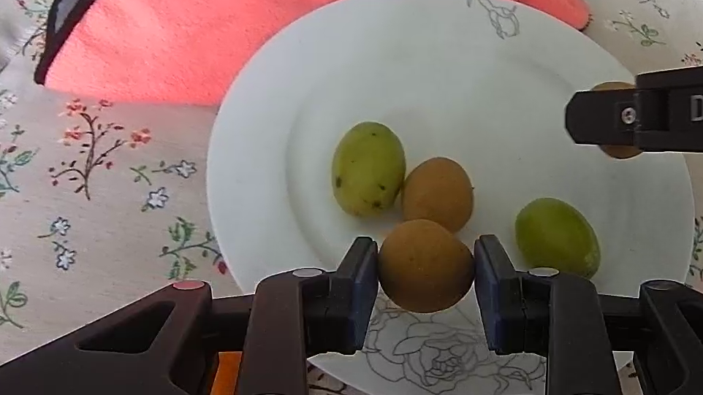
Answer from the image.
Input: Let me know whether the yellow-green fruit seen at <370, 155> exceeds 1.5 cm in width.
A) No
B) Yes
Output: B)
Input: Please report the distance between the lens and the white plate.
A) 26.4 cm
B) 121.2 cm
C) 56.5 cm
D) 259.7 cm
Output: A)
Input: Which of the yellow-green fruit seen at <370, 155> or the coral-pink towel is the shorter distance from the camera?
A) the coral-pink towel
B) the yellow-green fruit
Output: B)
Input: Straight-line distance, the flower-printed cloth seen at <9, 212> to the yellow-green fruit seen at <370, 155>?
A) 7.9 cm
B) 16.7 cm
C) 74.2 cm
D) 35.2 cm
Output: B)
